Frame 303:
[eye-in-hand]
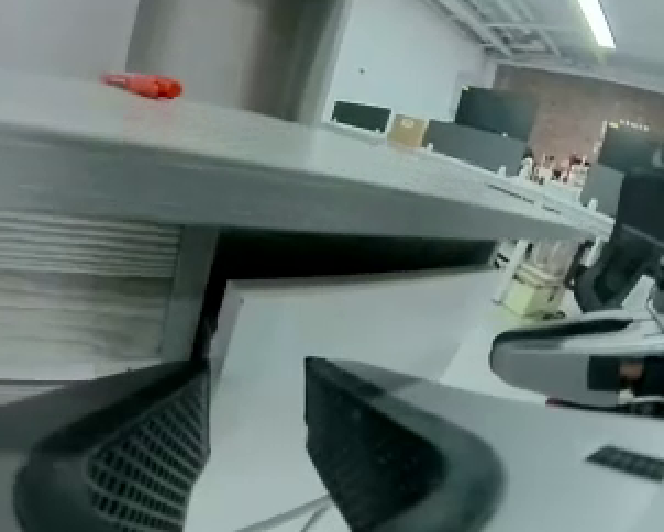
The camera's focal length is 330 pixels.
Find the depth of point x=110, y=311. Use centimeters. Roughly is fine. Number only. 9
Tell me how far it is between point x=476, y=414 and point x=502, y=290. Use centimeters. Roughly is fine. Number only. 244
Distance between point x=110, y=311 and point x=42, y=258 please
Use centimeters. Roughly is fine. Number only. 3
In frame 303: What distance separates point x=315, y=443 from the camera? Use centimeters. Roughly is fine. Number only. 11
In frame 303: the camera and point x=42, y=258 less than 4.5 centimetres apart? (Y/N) N
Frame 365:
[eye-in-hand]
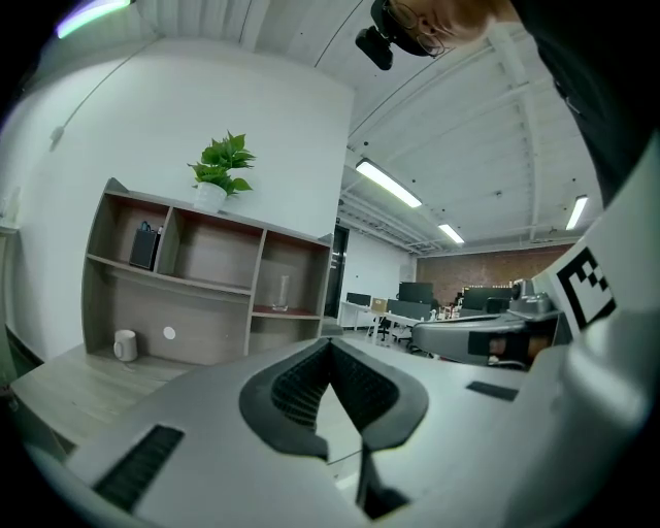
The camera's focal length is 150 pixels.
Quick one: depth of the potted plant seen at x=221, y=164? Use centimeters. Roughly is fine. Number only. 38
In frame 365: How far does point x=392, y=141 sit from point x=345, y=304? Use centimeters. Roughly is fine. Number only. 333
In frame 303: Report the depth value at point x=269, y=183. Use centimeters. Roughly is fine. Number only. 5
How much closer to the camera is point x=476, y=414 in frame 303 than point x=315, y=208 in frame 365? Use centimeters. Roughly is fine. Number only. 63
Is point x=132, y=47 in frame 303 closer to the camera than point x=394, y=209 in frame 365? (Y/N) Y
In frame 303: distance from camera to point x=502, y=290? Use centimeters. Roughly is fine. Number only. 224
